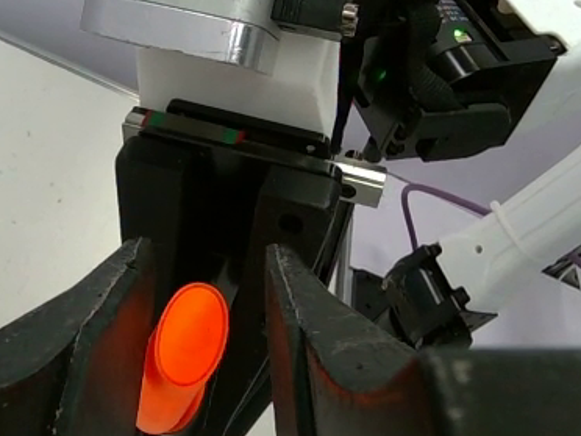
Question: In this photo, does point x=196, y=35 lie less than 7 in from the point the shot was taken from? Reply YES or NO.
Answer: YES

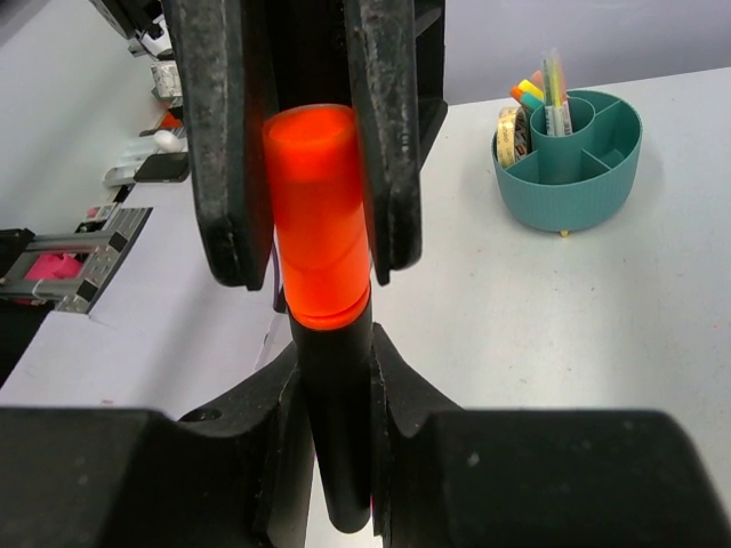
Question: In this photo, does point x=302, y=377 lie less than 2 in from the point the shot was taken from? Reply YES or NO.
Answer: NO

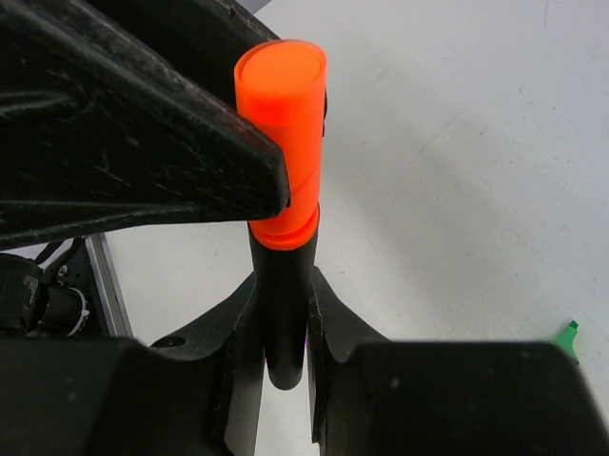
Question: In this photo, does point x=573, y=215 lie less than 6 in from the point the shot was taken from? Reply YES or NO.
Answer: NO

